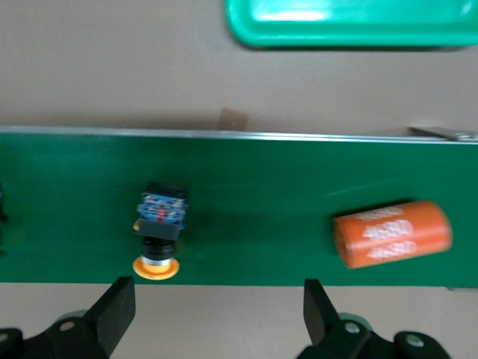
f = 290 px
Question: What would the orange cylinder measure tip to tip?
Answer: Measured end to end, the orange cylinder is approximately 9.7 cm.

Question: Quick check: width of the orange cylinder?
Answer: The orange cylinder is approximately 4.8 cm in width.

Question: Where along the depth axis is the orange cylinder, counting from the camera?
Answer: Along the camera's viewing axis, the orange cylinder is 24.8 cm out.

